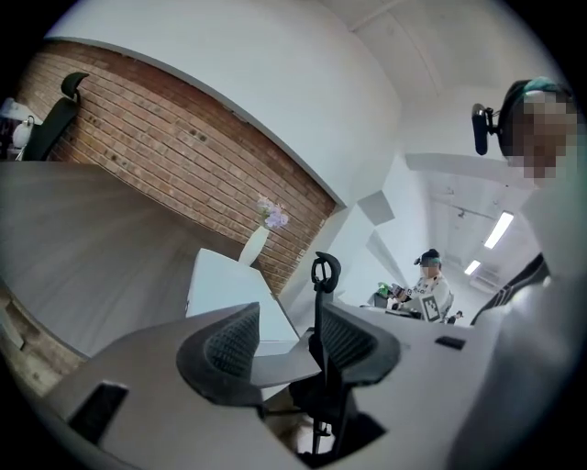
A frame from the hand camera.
camera depth of the surface at (277, 352) - 0.273 m
the surface at (321, 187) to the surface at (213, 319) dist - 1.121 m
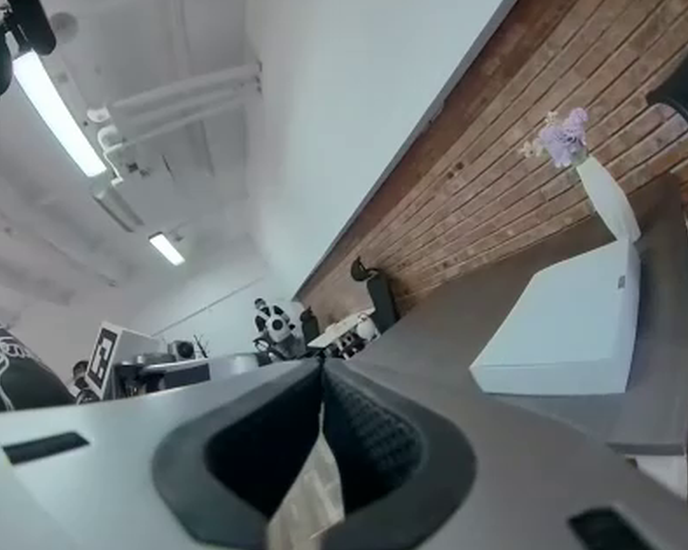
camera depth of the surface at (178, 9) - 1.050 m
the surface at (479, 152) to the surface at (227, 295) dist - 4.871 m
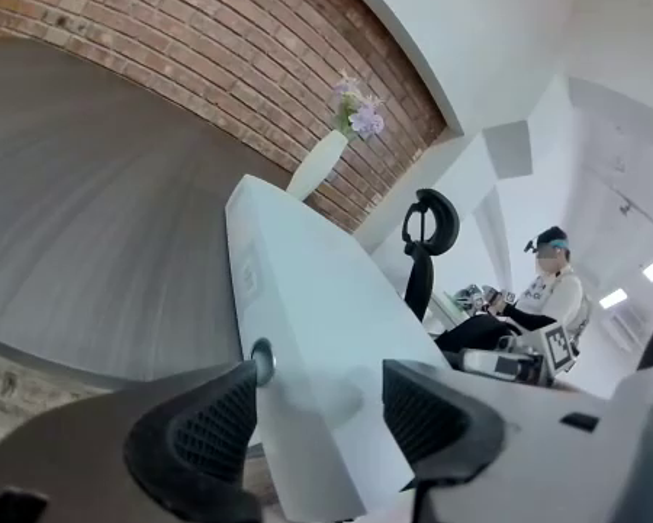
camera depth of the surface at (335, 288) - 0.158 m
the surface at (261, 207) to the surface at (337, 67) dist - 0.809 m
